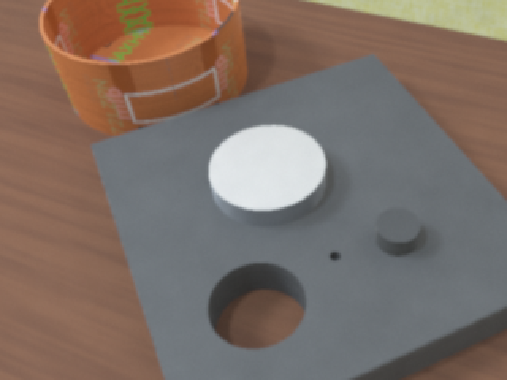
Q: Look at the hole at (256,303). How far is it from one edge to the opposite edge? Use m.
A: 0.035
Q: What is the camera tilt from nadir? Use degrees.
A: 42
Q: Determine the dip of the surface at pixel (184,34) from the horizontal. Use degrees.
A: 2
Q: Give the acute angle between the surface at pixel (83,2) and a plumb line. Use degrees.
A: 1
